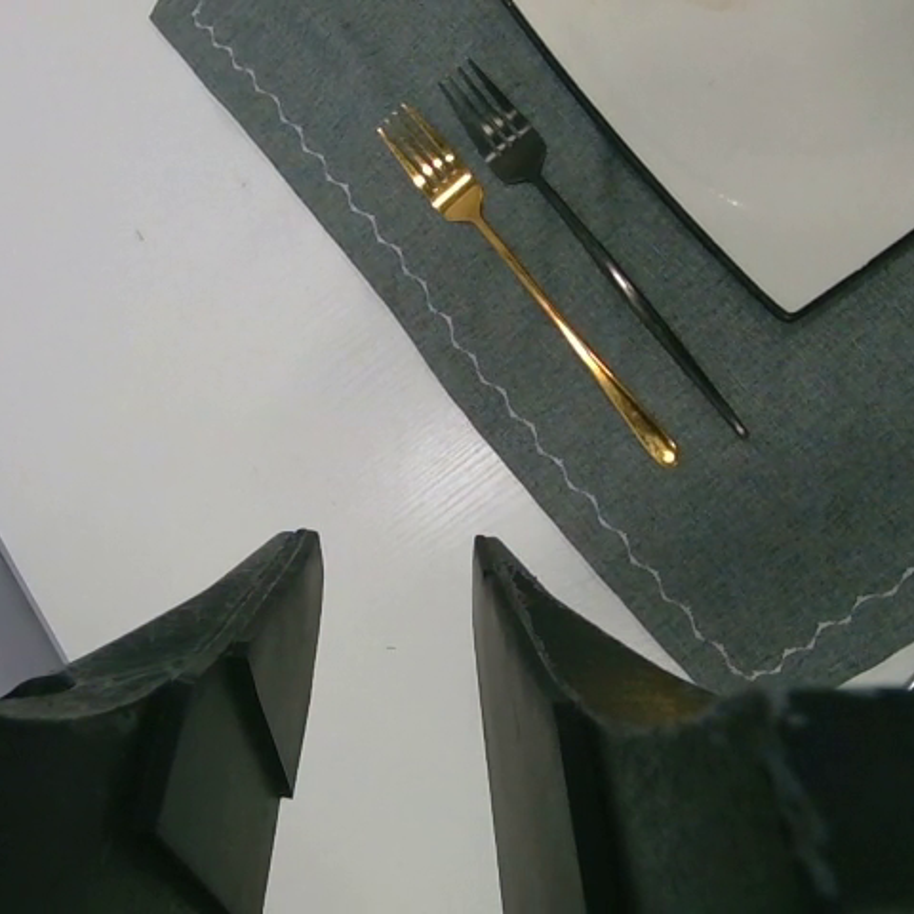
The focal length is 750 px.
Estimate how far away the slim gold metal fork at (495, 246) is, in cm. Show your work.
True size ~ 21.7 cm
Edges: (392, 113), (664, 466)
Size in pixels = sqrt((664 - 392)**2 + (466 - 113)**2) = 446 px
Distance = focal length * true size / size in pixels = 750 * 21.7 / 446 = 36.5 cm
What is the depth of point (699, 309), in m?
0.335
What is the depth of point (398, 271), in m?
0.378
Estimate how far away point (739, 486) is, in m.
0.332
